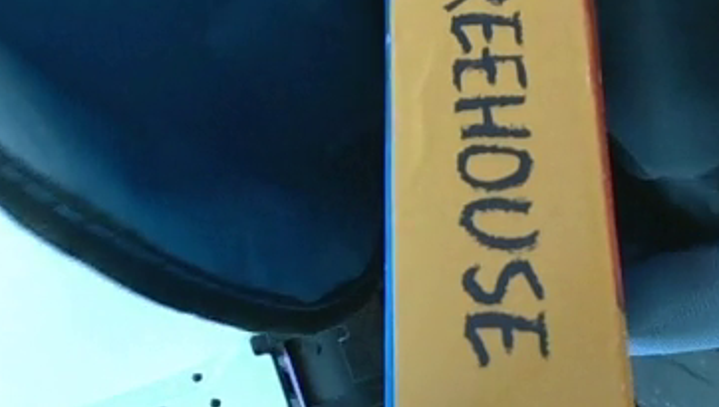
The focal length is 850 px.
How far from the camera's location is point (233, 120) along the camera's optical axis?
0.182m

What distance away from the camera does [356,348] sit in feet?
1.608

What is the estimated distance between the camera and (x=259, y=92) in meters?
0.180

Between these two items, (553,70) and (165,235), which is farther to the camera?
(165,235)

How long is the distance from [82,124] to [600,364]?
133 millimetres

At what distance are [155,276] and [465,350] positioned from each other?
0.117 m

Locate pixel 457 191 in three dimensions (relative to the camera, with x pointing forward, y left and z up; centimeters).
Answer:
(7.8, -0.9, 0.1)

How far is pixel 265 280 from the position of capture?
0.609ft

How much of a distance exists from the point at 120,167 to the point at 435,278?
11.7 cm

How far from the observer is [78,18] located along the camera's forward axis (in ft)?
0.566

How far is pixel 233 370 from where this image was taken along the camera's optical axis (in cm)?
49.5

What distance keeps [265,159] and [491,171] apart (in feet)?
0.367

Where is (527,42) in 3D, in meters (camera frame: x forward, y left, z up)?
(0.084, -0.017, 0.016)

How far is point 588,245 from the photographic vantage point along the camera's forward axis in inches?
2.91

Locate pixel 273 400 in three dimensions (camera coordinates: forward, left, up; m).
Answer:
(0.488, 0.047, -0.111)

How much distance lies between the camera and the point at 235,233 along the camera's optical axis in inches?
7.24

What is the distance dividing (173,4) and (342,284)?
0.218 ft

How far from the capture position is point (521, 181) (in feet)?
0.254

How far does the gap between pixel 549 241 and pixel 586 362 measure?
1.1 centimetres
